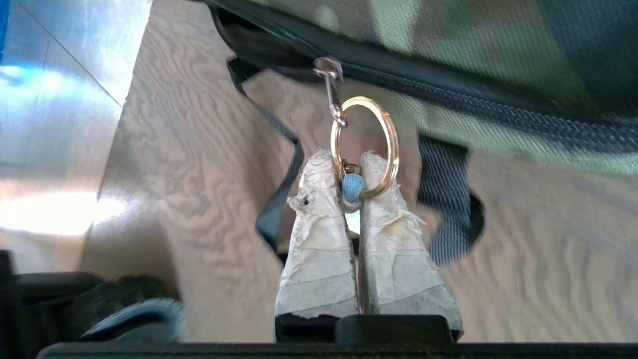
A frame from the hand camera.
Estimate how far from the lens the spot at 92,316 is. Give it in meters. 0.363
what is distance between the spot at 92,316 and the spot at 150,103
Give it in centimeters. 34.2
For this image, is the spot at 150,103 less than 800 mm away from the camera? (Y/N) Y
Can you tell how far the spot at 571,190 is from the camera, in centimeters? 20.3
